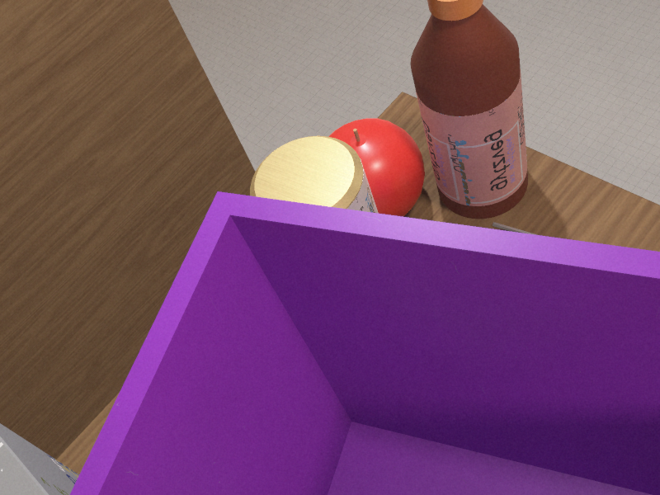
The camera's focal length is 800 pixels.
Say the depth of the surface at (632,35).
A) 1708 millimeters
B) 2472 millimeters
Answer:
A
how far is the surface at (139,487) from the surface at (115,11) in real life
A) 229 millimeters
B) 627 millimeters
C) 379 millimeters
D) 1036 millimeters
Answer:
B
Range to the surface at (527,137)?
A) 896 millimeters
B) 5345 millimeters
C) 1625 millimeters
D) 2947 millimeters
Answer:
C
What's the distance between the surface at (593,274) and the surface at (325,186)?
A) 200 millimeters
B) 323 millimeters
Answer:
A
